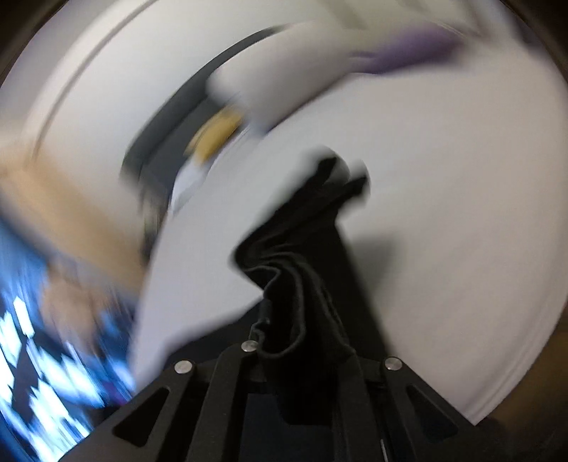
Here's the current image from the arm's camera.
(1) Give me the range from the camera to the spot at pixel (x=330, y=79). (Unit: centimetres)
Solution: Approximately 71.8 centimetres.
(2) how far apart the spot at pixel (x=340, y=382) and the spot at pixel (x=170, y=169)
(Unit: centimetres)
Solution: Roughly 205.6 centimetres.
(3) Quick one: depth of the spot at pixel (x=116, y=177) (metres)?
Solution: 1.624 metres or so.
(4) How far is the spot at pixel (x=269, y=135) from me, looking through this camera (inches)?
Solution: It's roughly 33.0 inches from the lens.
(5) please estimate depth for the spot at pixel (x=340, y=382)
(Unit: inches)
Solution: The spot at pixel (x=340, y=382) sits about 2.4 inches away.
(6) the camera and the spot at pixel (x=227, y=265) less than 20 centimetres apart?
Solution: nope
